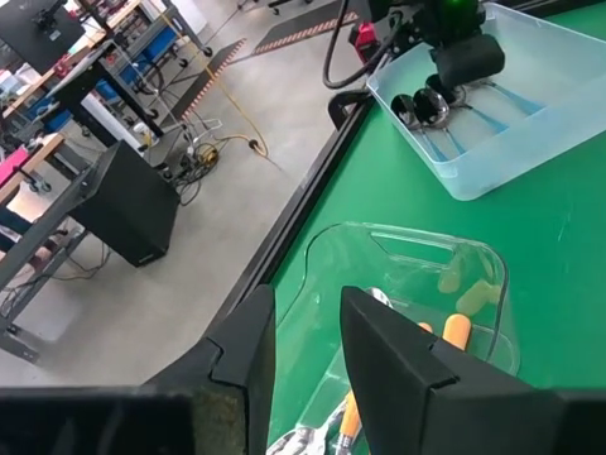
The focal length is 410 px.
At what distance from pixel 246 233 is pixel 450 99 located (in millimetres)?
1885

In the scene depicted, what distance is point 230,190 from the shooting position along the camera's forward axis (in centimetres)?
281.0

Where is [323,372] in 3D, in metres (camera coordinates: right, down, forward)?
(0.020, 0.142, 0.403)

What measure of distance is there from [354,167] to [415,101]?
0.393 feet

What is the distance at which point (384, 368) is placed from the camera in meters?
0.076

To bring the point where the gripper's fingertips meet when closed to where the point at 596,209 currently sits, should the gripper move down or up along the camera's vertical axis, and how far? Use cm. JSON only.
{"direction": "up", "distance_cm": 3.6}

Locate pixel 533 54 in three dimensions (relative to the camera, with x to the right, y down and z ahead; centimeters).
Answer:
(28.1, -21.1, 52.3)

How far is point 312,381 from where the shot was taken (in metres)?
0.402

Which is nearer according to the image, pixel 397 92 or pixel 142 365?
pixel 397 92

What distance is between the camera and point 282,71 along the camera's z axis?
12.235 ft

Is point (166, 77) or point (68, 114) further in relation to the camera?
point (166, 77)

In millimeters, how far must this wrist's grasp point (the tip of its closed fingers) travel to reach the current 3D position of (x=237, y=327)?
35

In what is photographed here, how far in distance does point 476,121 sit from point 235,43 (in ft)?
16.848

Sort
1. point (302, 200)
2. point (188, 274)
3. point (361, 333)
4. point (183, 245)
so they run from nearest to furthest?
point (361, 333) < point (302, 200) < point (188, 274) < point (183, 245)

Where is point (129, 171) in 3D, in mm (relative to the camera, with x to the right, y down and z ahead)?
(-1188, -384, 2713)

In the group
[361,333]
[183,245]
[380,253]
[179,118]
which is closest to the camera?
[361,333]

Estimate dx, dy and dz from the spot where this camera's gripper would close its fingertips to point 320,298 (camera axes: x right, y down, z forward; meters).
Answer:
(0.015, 0.052, 0.304)

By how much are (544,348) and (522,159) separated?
193 mm

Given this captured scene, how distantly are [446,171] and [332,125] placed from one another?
7.564ft

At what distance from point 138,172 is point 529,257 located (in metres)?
2.812

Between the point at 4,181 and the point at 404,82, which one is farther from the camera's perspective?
the point at 4,181

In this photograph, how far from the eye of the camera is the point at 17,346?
2.740 metres

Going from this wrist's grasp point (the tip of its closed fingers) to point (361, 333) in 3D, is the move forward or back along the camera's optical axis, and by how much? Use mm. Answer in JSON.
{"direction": "back", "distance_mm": 22}

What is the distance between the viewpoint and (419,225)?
46.6 cm

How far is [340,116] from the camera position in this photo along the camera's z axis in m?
0.711

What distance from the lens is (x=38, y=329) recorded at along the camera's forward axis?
2965mm

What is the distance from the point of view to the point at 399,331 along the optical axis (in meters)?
0.079
